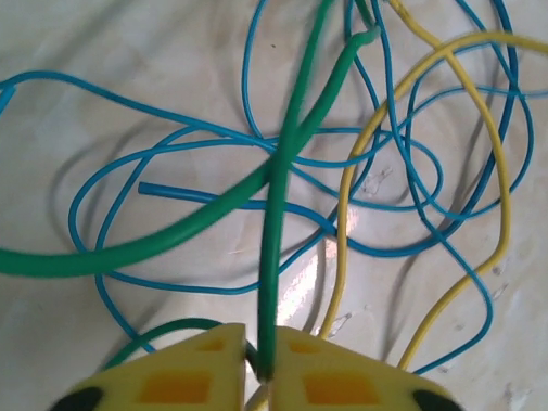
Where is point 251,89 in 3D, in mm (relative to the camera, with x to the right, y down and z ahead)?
(-7, -37, 136)

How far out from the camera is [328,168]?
0.147m

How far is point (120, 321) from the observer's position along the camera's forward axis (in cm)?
11.9

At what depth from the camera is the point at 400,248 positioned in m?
0.160

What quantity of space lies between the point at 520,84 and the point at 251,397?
16.8 cm

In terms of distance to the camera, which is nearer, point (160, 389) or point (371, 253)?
point (160, 389)

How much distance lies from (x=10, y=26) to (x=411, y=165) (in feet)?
0.439

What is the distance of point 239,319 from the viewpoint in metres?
0.135

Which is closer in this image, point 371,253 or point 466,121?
point 371,253

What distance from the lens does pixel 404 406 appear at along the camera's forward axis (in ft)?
0.205

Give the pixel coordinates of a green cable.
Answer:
(278, 230)

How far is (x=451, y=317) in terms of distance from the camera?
0.170 metres

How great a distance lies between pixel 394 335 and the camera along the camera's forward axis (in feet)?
0.523

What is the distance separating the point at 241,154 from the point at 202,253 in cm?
3.3

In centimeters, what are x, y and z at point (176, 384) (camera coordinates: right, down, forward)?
(-1.7, 3.0, 7.2)

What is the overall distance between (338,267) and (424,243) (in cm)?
3.9

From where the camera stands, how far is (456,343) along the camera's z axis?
17.1 cm

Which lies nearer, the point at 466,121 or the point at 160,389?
the point at 160,389
